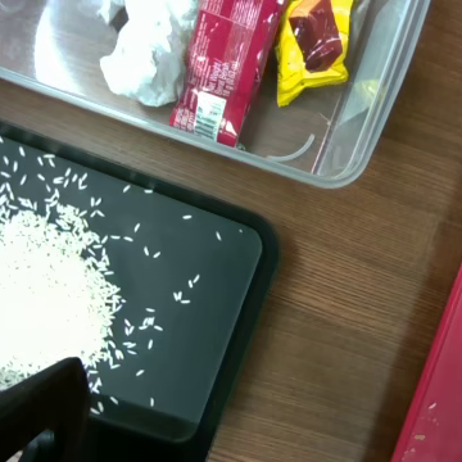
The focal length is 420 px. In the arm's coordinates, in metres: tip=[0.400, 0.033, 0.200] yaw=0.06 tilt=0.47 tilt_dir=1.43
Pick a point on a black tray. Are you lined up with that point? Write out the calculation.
Black tray: pixel (134, 434)
Going straight down, the gripper lands at: (263, 279)
Offset right in the image: about -0.090 m
Offset up in the image: about -0.110 m
Image right, in the arm's axes = (cos(yaw), sin(yaw)) = (cos(0.06), sin(0.06)) = (0.998, 0.060)
Image up, in the arm's axes = (-sin(yaw), cos(yaw)) = (-0.060, 0.998)
Move = offset right * image right + offset up * image up = -0.090 * (0.998, 0.060) + (-0.110) * (-0.060, 0.998) = (-0.083, -0.115) m
Goal = tip + move = (0.400, 0.033) + (-0.083, -0.115) = (0.317, -0.082) m
Length of the move = sqrt((-0.083)^2 + (-0.115)^2) = 0.142 m
Lined up (within 0.02 m)? 0.142 >= 0.02, so no
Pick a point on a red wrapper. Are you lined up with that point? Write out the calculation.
Red wrapper: pixel (236, 23)
Going straight down, the gripper lands at: (263, 279)
Offset right in the image: about -0.019 m
Offset up in the image: about 0.158 m
Image right, in the arm's axes = (cos(yaw), sin(yaw)) = (cos(0.06), sin(0.06)) = (0.998, 0.060)
Image up, in the arm's axes = (-sin(yaw), cos(yaw)) = (-0.060, 0.998)
Move = offset right * image right + offset up * image up = -0.019 * (0.998, 0.060) + 0.158 * (-0.060, 0.998) = (-0.028, 0.157) m
Goal = tip + move = (0.400, 0.033) + (-0.028, 0.157) = (0.372, 0.190) m
Length of the move = sqrt((-0.028)^2 + 0.157^2) = 0.159 m
Lined up (within 0.02 m)? 0.159 >= 0.02, so no
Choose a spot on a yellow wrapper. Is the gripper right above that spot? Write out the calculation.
Yellow wrapper: pixel (313, 39)
Going straight down, the gripper lands at: (263, 279)
Offset right in the image: about 0.028 m
Offset up in the image: about 0.155 m
Image right, in the arm's axes = (cos(yaw), sin(yaw)) = (cos(0.06), sin(0.06)) = (0.998, 0.060)
Image up, in the arm's axes = (-sin(yaw), cos(yaw)) = (-0.060, 0.998)
Move = offset right * image right + offset up * image up = 0.028 * (0.998, 0.060) + 0.155 * (-0.060, 0.998) = (0.019, 0.156) m
Goal = tip + move = (0.400, 0.033) + (0.019, 0.156) = (0.419, 0.189) m
Length of the move = sqrt(0.019^2 + 0.156^2) = 0.157 m
Lined up (within 0.02 m)? 0.157 >= 0.02, so no
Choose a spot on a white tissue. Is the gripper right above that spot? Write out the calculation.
White tissue: pixel (143, 68)
Going straight down, the gripper lands at: (263, 279)
Offset right in the image: about -0.071 m
Offset up in the image: about 0.128 m
Image right, in the arm's axes = (cos(yaw), sin(yaw)) = (cos(0.06), sin(0.06)) = (0.998, 0.060)
Image up, in the arm's axes = (-sin(yaw), cos(yaw)) = (-0.060, 0.998)
Move = offset right * image right + offset up * image up = -0.071 * (0.998, 0.060) + 0.128 * (-0.060, 0.998) = (-0.079, 0.123) m
Goal = tip + move = (0.400, 0.033) + (-0.079, 0.123) = (0.321, 0.156) m
Length of the move = sqrt((-0.079)^2 + 0.123^2) = 0.146 m
Lined up (within 0.02 m)? 0.146 >= 0.02, so no
